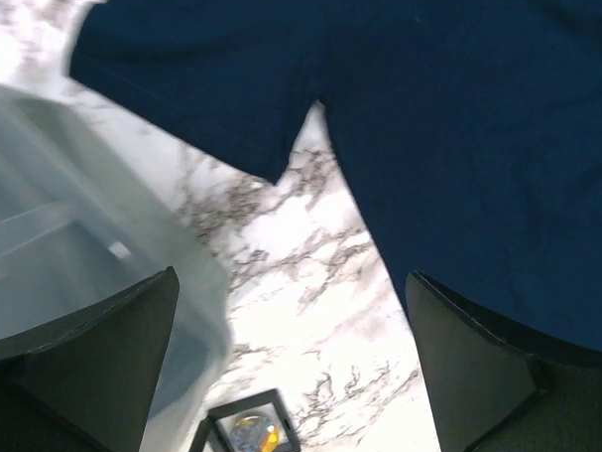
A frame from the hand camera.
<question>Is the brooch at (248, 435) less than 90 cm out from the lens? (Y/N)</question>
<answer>Y</answer>
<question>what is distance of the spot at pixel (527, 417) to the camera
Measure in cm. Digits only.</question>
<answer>6.7</answer>
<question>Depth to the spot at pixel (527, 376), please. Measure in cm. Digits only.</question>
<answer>6.7</answer>
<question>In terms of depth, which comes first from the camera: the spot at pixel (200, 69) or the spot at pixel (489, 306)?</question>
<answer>spot at pixel (200, 69)</answer>
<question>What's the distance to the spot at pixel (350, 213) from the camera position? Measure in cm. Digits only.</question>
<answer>31.8</answer>
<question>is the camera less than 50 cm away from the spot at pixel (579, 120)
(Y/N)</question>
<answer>Y</answer>
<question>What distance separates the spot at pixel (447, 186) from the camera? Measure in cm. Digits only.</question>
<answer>30.9</answer>
